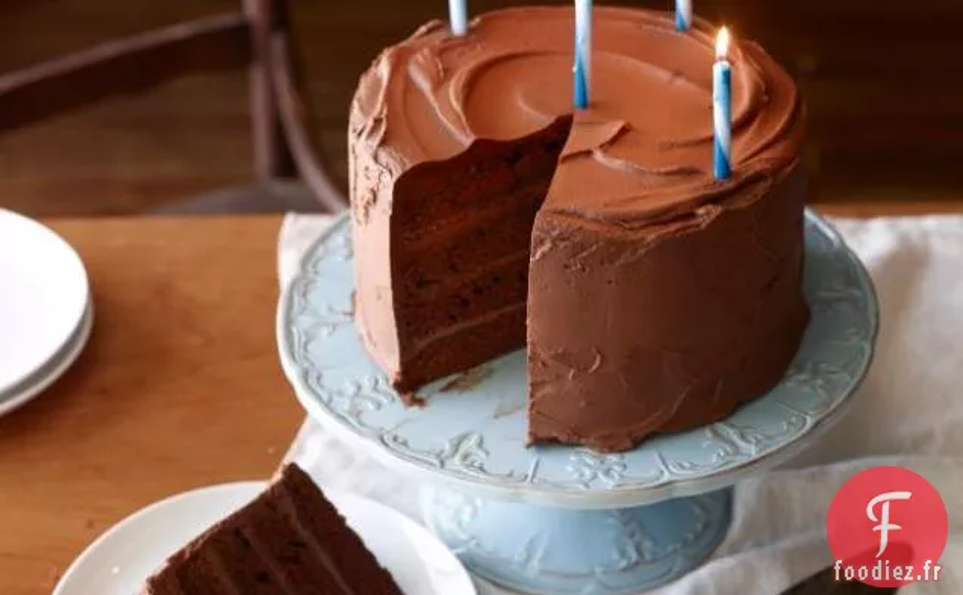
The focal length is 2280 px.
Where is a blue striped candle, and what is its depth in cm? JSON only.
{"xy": [723, 109], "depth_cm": 97.8}
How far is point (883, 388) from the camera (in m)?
1.159
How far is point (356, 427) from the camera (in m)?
1.031
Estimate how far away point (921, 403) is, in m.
1.154
